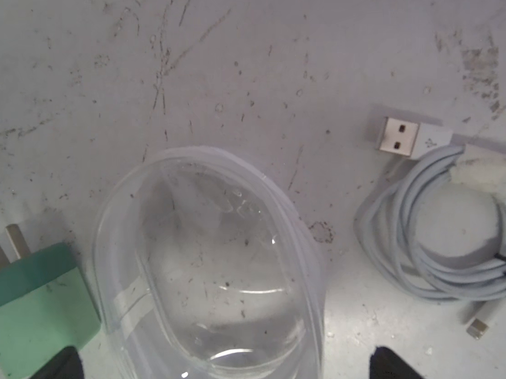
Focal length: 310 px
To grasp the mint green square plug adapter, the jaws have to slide left.
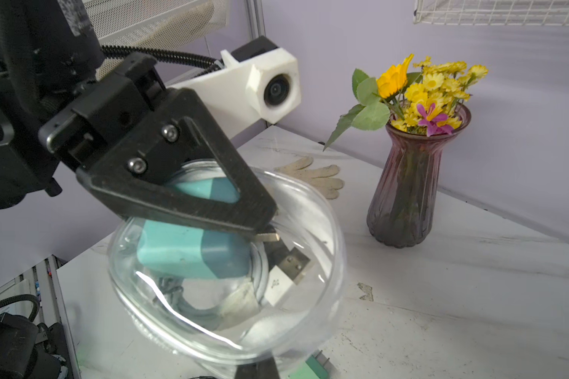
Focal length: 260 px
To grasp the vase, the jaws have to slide right.
